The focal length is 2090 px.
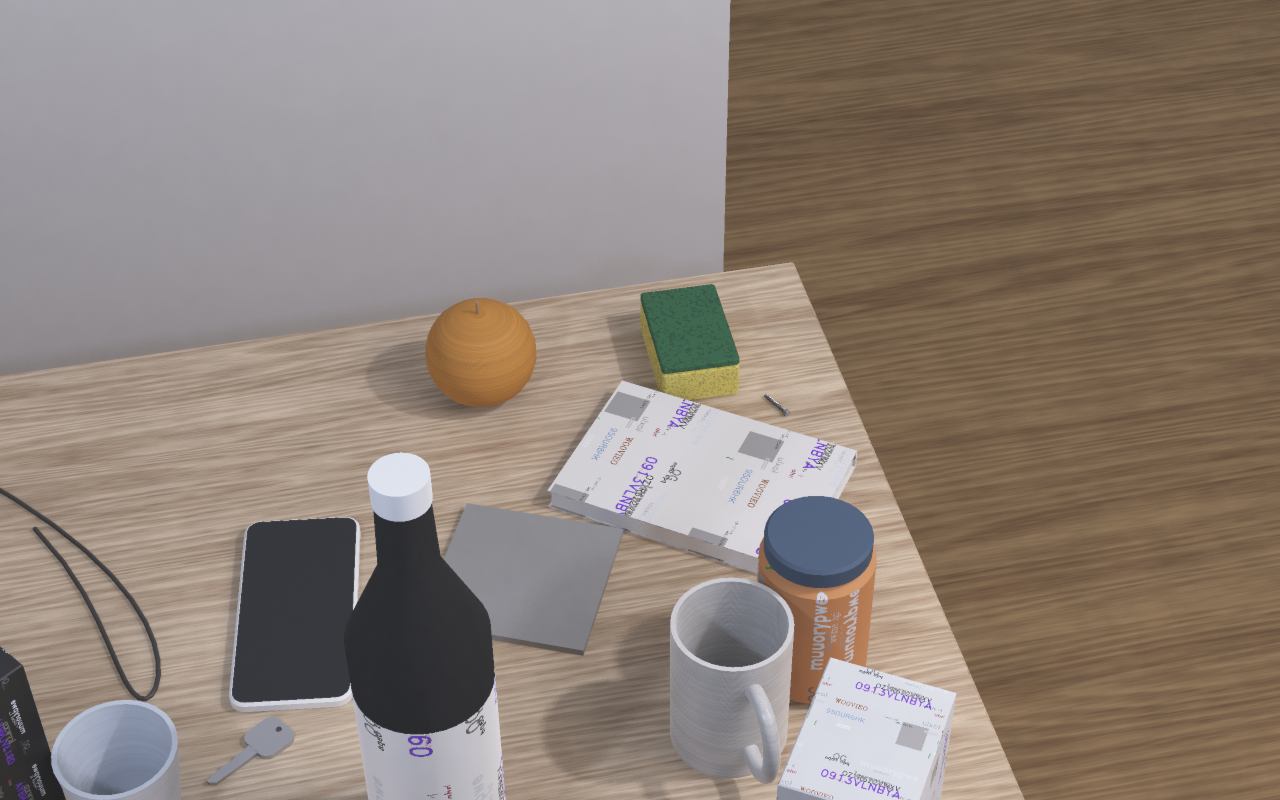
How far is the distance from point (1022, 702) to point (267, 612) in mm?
983

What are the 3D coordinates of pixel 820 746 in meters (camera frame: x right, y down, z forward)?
(0.091, 0.175, 1.055)

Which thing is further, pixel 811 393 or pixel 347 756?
pixel 811 393

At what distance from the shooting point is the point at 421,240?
5.975 feet

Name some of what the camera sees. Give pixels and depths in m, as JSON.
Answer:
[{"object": "book", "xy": [693, 474], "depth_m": 1.407}, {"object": "key", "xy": [257, 745], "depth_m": 1.257}]

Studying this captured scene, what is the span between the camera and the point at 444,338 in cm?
144.0

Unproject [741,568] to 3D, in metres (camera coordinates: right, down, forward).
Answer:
(0.066, 0.110, 1.364)

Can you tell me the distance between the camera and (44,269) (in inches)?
69.16

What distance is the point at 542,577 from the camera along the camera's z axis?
1354 millimetres

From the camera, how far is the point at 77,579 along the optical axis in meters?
1.359

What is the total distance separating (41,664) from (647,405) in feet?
1.439

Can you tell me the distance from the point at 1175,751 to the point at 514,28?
954mm

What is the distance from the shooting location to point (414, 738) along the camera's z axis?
3.545ft

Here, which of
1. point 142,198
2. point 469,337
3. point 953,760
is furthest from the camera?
point 142,198

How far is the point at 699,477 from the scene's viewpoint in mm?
1405

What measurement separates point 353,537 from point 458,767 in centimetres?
30.5

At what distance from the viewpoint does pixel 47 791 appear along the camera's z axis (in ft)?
3.823

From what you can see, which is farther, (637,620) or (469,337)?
(469,337)
